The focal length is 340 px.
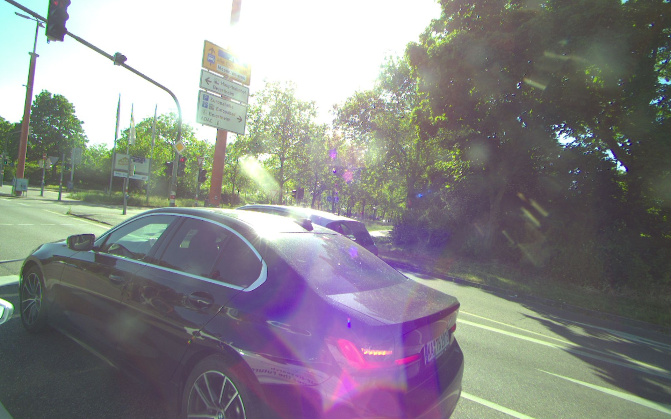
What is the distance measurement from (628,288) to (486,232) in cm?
480

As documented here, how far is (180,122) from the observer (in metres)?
40.1

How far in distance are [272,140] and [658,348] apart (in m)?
31.2

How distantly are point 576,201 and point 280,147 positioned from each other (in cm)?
2544

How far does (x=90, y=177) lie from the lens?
59838mm

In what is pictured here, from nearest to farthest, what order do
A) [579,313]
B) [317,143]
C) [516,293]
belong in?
[579,313] → [516,293] → [317,143]

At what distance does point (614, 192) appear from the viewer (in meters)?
13.1

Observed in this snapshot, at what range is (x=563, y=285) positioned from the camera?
11.1m

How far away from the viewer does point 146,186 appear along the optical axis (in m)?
70.7

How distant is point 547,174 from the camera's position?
1520cm

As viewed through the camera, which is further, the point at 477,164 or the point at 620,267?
the point at 477,164

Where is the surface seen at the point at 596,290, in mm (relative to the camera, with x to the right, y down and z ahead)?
(8029, 2146, 10697)

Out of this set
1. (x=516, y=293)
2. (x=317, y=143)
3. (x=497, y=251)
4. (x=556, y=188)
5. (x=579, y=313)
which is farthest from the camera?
(x=317, y=143)

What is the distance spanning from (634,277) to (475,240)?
199 inches

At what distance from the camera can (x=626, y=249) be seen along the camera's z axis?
36.3 ft

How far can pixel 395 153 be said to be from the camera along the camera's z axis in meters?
29.8

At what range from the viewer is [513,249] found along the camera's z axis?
12895mm

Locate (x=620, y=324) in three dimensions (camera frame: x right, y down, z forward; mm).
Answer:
(6644, 2381, 8086)

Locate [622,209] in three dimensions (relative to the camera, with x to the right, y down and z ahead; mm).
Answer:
(11207, -363, 13514)

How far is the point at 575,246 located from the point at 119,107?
37777mm

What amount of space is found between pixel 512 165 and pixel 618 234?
13.9 ft

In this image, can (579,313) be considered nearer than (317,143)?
Yes

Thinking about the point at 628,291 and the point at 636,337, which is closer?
the point at 636,337
